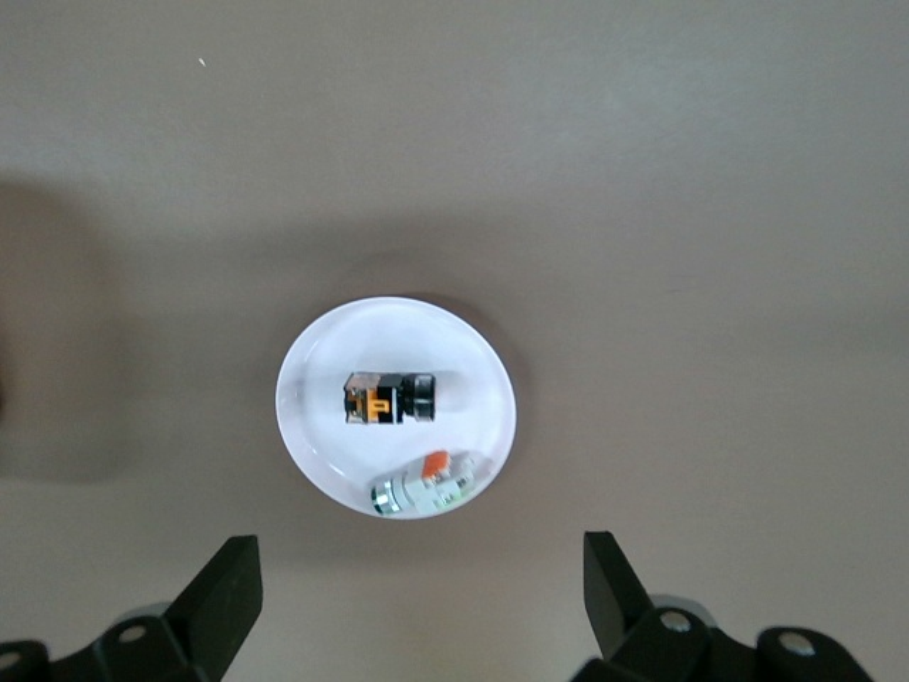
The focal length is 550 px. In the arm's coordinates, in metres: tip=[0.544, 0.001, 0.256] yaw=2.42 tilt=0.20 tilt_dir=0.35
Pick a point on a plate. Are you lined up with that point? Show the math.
Plate: pixel (387, 334)
Going straight down, the gripper lands at: (472, 326)
Error right in the image ≈ -0.065 m
Error up in the image ≈ -0.009 m
Image right, in the arm's axes = (cos(yaw), sin(yaw)) = (cos(2.42), sin(2.42)) = (-0.751, 0.661)
Image up, in the arm's axes = (-sin(yaw), cos(yaw)) = (-0.661, -0.751)
Move = error right × image right + error up × image up = -0.065 × (-0.751, 0.661) + (-0.009) × (-0.661, -0.751) = (0.055, -0.036) m
Goal = tip + move = (0.544, 0.001) + (0.055, -0.036) = (0.599, -0.035) m
Distance to move = √(0.055² + (-0.036)²) = 0.066 m
Lined up (within 0.02 m)? 0.066 ≥ 0.02, so no
